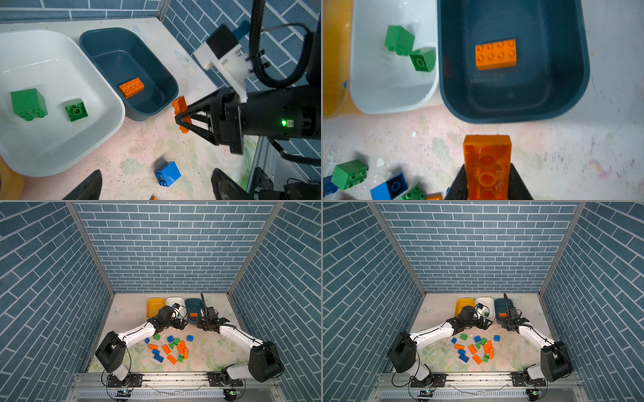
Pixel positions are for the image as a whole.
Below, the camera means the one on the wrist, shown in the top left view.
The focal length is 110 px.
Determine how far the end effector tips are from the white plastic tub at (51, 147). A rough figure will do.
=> My estimate: 22cm.
